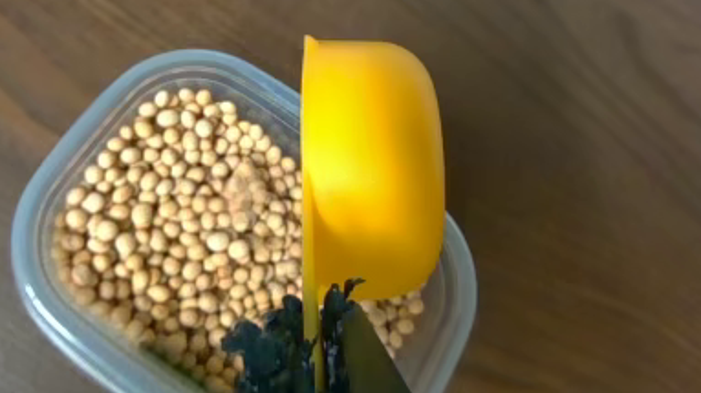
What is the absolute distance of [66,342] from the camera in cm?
18.8

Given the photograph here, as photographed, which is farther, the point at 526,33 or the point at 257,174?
the point at 526,33

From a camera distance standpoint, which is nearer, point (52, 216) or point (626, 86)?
point (52, 216)

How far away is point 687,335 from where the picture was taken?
0.358 m

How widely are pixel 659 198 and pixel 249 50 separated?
256 mm

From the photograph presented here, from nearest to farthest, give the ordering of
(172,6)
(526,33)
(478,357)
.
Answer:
(172,6) < (478,357) < (526,33)

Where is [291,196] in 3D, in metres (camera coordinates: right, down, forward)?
(-0.025, 0.000, 0.245)

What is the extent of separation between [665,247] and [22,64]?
0.361m

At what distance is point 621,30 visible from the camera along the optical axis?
384mm

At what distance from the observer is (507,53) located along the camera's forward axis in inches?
13.82

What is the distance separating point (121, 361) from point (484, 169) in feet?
0.700

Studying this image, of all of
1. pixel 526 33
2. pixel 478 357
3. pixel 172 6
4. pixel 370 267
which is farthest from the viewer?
pixel 526 33

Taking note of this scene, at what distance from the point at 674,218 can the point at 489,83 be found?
13.9 cm

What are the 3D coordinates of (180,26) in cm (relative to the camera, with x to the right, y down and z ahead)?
(-8.6, -8.5, 28.6)

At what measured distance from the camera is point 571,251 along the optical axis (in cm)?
34.2

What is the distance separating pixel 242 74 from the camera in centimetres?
22.0

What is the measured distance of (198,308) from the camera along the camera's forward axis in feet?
0.743

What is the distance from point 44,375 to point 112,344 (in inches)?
2.91

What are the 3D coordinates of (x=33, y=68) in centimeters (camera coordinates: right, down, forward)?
(-14.7, -5.9, 25.9)

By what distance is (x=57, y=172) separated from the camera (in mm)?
194

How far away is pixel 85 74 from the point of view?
0.876 feet

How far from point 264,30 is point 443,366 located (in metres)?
0.184

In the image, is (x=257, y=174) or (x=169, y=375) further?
(x=257, y=174)
